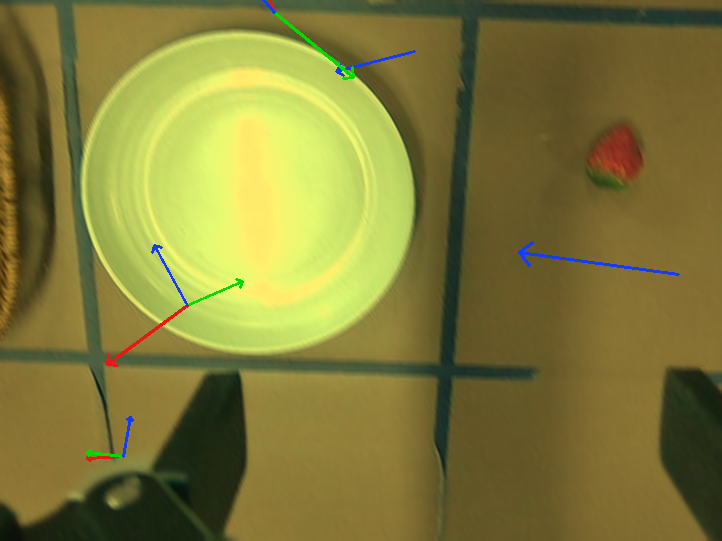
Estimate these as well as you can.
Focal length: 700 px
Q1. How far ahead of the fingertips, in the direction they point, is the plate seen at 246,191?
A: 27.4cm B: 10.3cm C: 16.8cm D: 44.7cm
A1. A

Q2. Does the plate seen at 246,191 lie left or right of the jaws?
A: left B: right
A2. A

